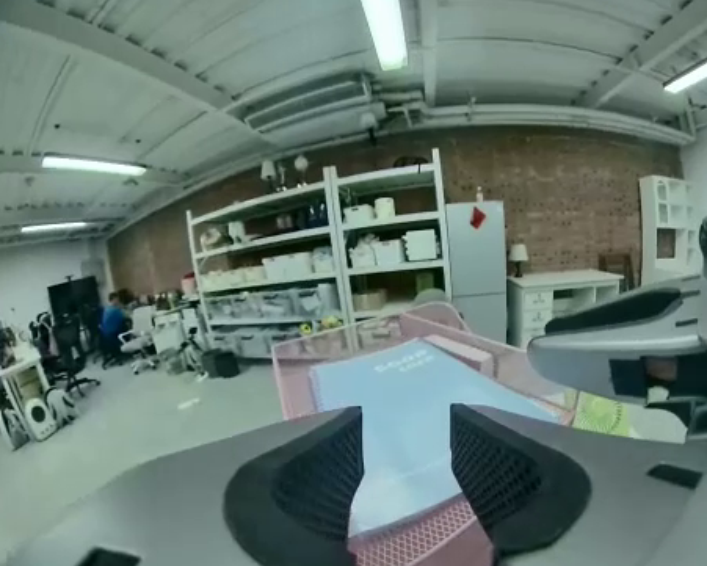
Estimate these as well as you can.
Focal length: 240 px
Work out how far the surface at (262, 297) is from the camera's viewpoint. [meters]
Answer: 2.563 m
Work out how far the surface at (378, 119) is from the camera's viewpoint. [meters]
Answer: 2.180 m
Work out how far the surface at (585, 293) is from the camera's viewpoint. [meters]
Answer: 1.727 m
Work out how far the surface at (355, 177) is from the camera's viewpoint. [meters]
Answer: 2.107 m
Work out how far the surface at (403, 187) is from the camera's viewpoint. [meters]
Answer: 2.430 m
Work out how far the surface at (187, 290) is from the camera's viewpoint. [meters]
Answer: 3.192 m
